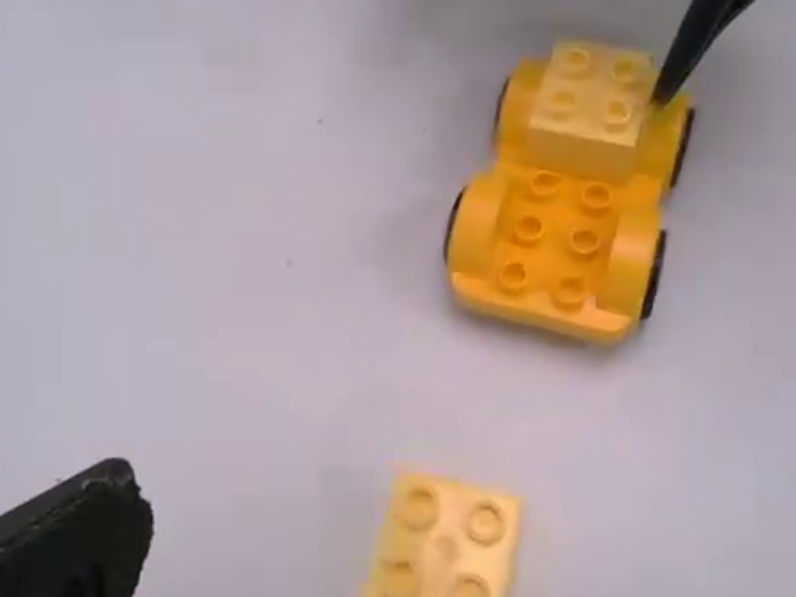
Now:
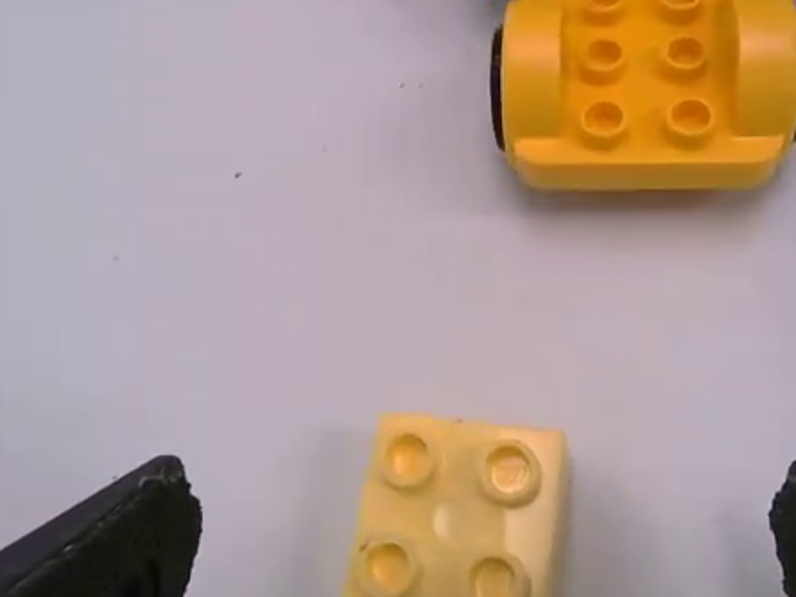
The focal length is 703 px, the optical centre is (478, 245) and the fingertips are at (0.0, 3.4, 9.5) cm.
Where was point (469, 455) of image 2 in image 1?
[460, 507]
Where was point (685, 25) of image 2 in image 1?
[594, 218]
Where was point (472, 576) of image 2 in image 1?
[455, 590]
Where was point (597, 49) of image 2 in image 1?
[525, 221]
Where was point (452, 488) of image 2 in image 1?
[447, 528]
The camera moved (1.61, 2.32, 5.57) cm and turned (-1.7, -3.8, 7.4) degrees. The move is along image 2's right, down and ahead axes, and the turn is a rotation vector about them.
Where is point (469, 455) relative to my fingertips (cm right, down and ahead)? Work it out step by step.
In image 1: (460, 507)
Lens distortion: small
Corrected for the turn = (460, 507) rotated by (1.7, 3.8, -7.4) degrees = (539, 481)
Shift in x = 539 - 469 = 70 px
Pixels from centre = 539 - 478 = 61 px
Depth = (focal length * move right - pixels from centre * move ahead) / shift = (703 * 1.61 - 61 * 5.57) / 70 = (1131.83 - 339.77) / 70 = 792.06 / 70 = 11.3 cm
Right of the camera = (x - centre x) * depth / focal length = (469 - 478) * 11.3 / 703 = -0.1 cm
Down from the camera = (y - centre y) * depth / focal length = (455 - 245) * 11.3 / 703 = 3.4 cm
Offset = (right, down, depth) - fingertips = (-0.1, 3.4, 11.3) - (0.0, 3.4, 9.5) = (-0.1, 0.0, 1.8) cm
Is that point where the fingertips would close? no
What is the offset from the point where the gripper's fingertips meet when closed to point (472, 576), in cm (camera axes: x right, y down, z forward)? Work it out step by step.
In image 1: (455, 590)
Lens distortion: small
Corrected for the turn = (455, 590) rotated by (1.7, 3.8, -7.4) degrees = (544, 562)
Shift in x = 544 - 472 = 72 px
Pixels from centre = 544 - 478 = 66 px
Depth = (focal length * move right - pixels from centre * move ahead) / shift = (703 * 1.61 - 66 * 5.57) / 72 = (1131.83 - 367.62) / 72 = 764.21 / 72 = 10.6 cm
Right of the camera = (x - centre x) * depth / focal length = (472 - 478) * 10.6 / 703 = -0.1 cm
Down from the camera = (y - centre y) * depth / focal length = (576 - 245) * 10.6 / 703 = 5.0 cm
Offset = (right, down, depth) - fingertips = (-0.1, 5.0, 10.6) - (0.0, 3.4, 9.5) = (-0.1, 1.6, 1.1) cm
Is that point where the fingertips would close? no
